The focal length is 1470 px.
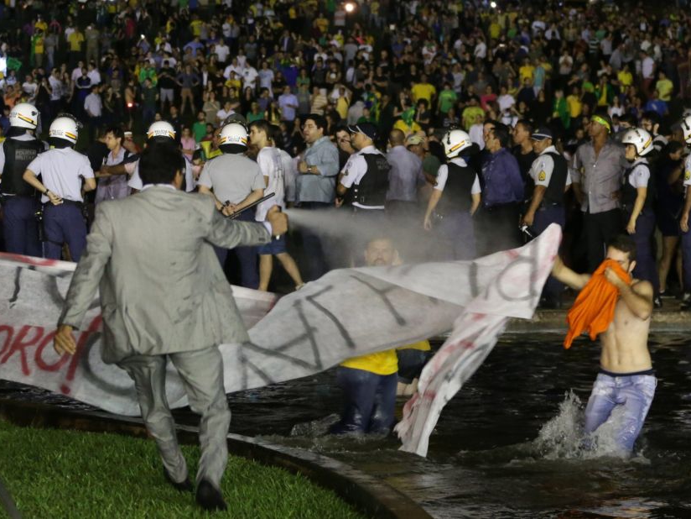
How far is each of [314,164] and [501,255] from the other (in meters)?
6.91

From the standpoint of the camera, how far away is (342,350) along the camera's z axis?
8.60m

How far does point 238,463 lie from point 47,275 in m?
2.71

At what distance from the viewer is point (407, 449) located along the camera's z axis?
803 cm

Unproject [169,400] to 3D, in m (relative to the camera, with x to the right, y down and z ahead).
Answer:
(-1.04, 0.83, 8.68)

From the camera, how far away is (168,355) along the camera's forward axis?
6600 mm

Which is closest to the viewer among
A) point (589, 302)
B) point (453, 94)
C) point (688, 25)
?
point (589, 302)

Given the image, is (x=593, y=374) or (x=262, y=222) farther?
(x=262, y=222)

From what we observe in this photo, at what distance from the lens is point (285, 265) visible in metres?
14.4

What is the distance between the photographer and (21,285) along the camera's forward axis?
9.57 m

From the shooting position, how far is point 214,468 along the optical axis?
6508mm

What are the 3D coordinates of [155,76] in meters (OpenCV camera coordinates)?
(-3.99, -3.85, 30.99)

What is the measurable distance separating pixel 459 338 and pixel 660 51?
2501cm

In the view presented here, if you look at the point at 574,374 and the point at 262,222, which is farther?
the point at 262,222

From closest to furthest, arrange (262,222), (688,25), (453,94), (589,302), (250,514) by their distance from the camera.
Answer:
1. (250,514)
2. (589,302)
3. (262,222)
4. (453,94)
5. (688,25)

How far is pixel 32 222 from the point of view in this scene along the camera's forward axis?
1403cm

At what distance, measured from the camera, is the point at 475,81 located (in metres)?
29.2

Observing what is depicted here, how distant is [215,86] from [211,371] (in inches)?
912

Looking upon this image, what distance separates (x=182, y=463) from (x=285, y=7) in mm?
30105

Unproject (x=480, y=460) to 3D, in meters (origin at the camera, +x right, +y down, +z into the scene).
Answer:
(0.76, 1.13, 8.22)

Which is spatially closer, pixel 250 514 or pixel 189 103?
pixel 250 514

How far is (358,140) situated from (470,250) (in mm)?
1593

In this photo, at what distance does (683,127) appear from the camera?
15.0 metres
